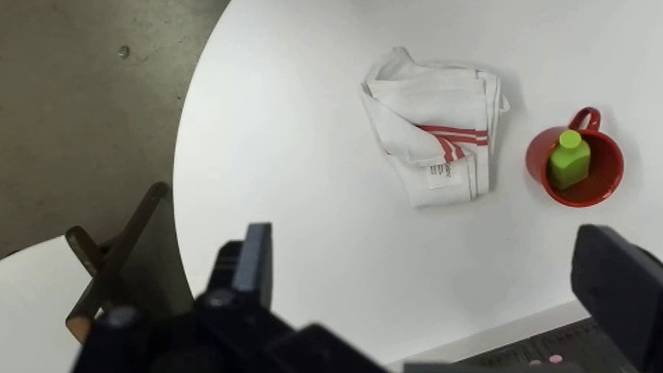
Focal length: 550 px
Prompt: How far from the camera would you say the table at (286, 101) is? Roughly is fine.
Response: 713mm

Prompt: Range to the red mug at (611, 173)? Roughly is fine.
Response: 642mm

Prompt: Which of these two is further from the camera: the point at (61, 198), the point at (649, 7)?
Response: The point at (61, 198)

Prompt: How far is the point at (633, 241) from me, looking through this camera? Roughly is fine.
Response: 731mm

